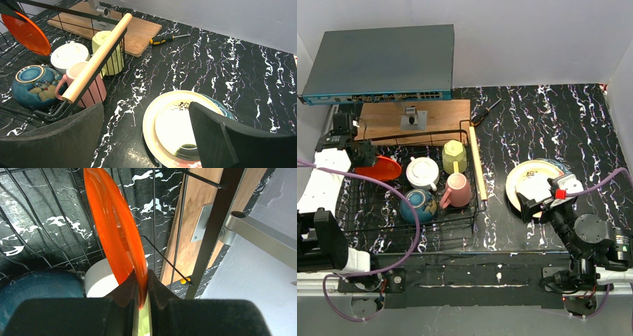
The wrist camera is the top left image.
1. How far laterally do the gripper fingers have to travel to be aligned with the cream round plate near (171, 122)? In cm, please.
Right by 6.0 cm
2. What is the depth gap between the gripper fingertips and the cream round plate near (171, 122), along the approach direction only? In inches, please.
3.5 in
